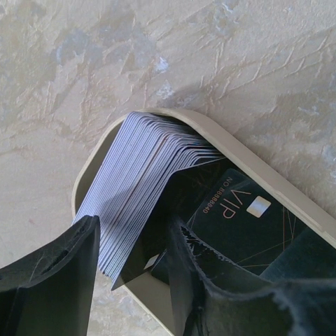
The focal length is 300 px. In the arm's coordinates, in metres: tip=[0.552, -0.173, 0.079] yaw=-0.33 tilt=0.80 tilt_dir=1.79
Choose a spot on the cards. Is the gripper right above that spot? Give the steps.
Cards: at (140, 175)
Where the gripper would land: (132, 221)
Gap right in the image ≈ 0.009 m
Gap up in the image ≈ 0.024 m
Image right, in the arm's axes = (cos(yaw), sin(yaw)) = (cos(-0.33), sin(-0.33)) = (0.946, -0.324)
Image up, in the arm's axes = (-sin(yaw), cos(yaw)) = (0.324, 0.946)
Move = gap right * image right + gap up * image up = 0.009 * (0.946, -0.324) + 0.024 * (0.324, 0.946) = (0.016, 0.020) m
Target = tip + move = (0.552, -0.173) + (0.016, 0.020) = (0.568, -0.153) m
Distance to move = sqrt(0.016^2 + 0.020^2) = 0.026 m
Lined up (within 0.02 m)? 0.026 >= 0.02, so no
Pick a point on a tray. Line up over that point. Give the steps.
Tray: at (267, 175)
Where the gripper would land: (132, 221)
Gap right in the image ≈ 0.058 m
Gap up in the image ≈ 0.024 m
Image right, in the arm's axes = (cos(yaw), sin(yaw)) = (cos(-0.33), sin(-0.33)) = (0.946, -0.324)
Image up, in the arm's axes = (-sin(yaw), cos(yaw)) = (0.324, 0.946)
Move = gap right * image right + gap up * image up = 0.058 * (0.946, -0.324) + 0.024 * (0.324, 0.946) = (0.063, 0.004) m
Target = tip + move = (0.552, -0.173) + (0.063, 0.004) = (0.615, -0.169) m
Distance to move = sqrt(0.063^2 + 0.004^2) = 0.063 m
Lined up already (within 0.02 m)? 0.063 >= 0.02, so no
